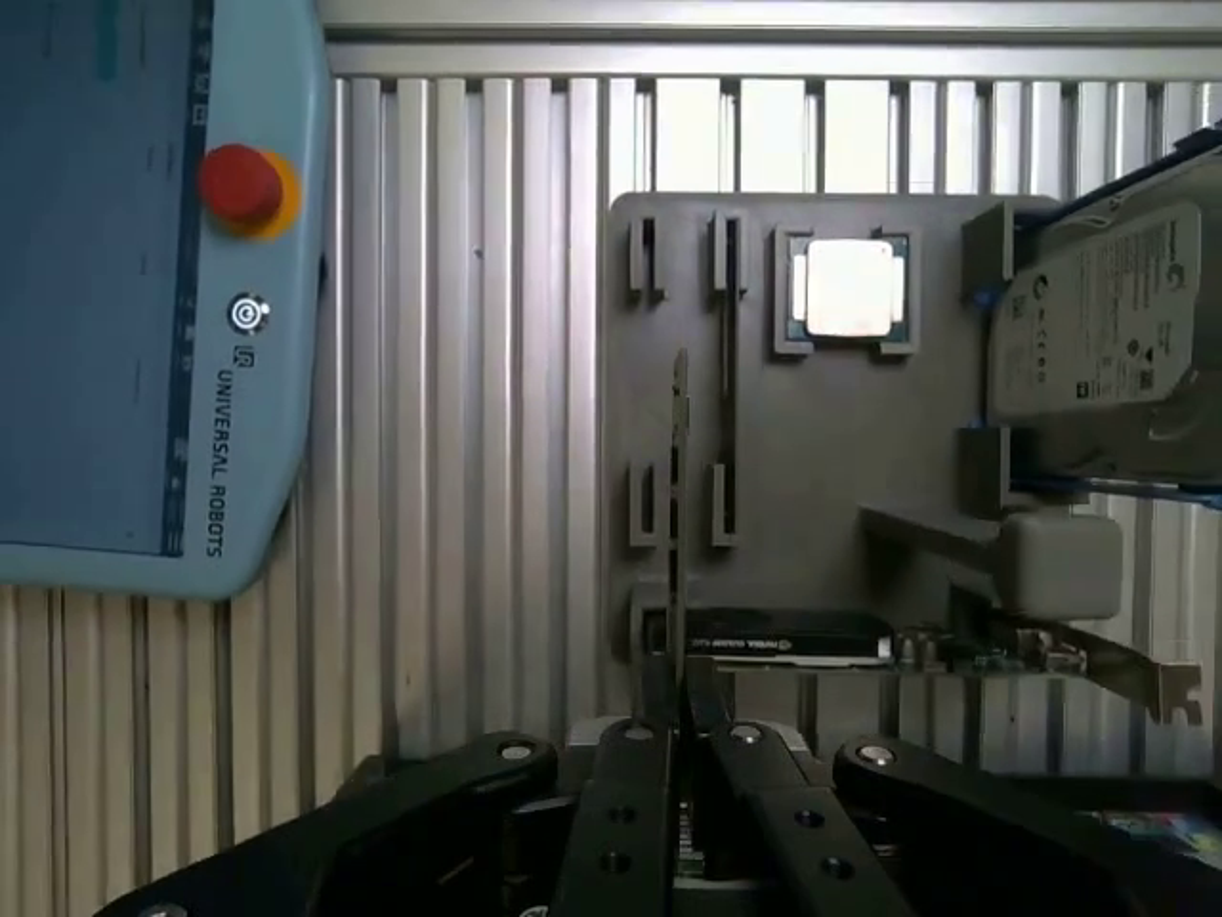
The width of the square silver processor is 5 centimeters.
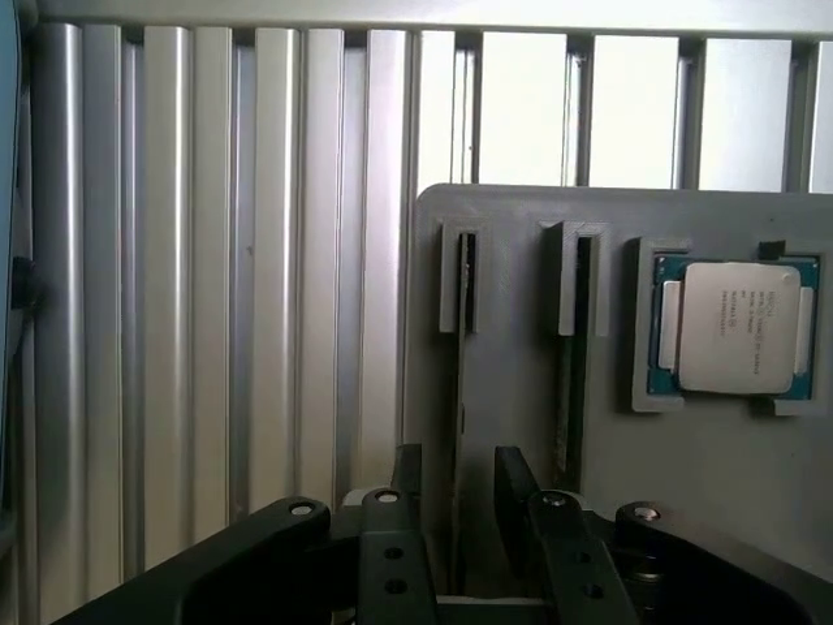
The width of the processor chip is 4 centimeters.
